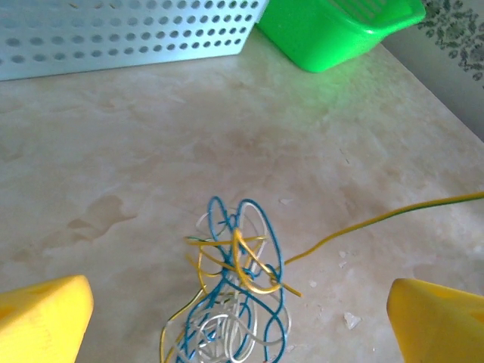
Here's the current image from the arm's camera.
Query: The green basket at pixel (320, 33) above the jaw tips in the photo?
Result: Yes.
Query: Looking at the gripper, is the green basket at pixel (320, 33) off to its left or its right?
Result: Right, that's it.
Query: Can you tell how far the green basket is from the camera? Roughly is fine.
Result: Roughly 35 cm.
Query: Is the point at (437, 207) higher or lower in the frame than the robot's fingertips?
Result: In the frame, the point at (437, 207) appears higher than the robot's fingertips.
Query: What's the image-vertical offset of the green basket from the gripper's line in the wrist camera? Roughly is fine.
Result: Approximately 8 cm up.
